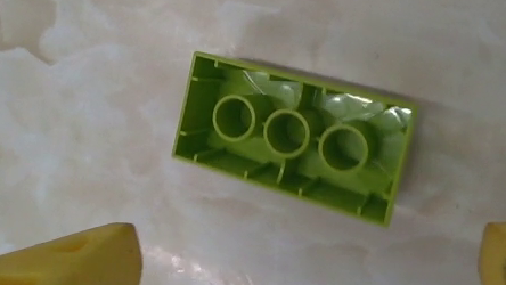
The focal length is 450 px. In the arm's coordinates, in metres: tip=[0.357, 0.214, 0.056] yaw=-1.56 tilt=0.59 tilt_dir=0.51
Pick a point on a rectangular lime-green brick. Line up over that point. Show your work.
Rectangular lime-green brick: pixel (326, 143)
Where the gripper would land: (338, 218)
Gap right in the picture: about -0.004 m
Gap up in the picture: about 0.019 m
Picture right, in the arm's axes = (cos(yaw), sin(yaw)) = (cos(-1.56), sin(-1.56)) = (0.011, -1.000)
Picture up, in the arm's axes = (-sin(yaw), cos(yaw)) = (1.000, 0.011)
Move = gap right * picture right + gap up * picture up = -0.004 * (0.011, -1.000) + 0.019 * (1.000, 0.011) = (0.019, 0.004) m
New position = tip + move = (0.357, 0.214) + (0.019, 0.004) = (0.376, 0.218) m
Distance to move = sqrt(0.019^2 + 0.004^2) = 0.019 m
Lined up already (within 0.02 m)? 0.019 < 0.02, so yes
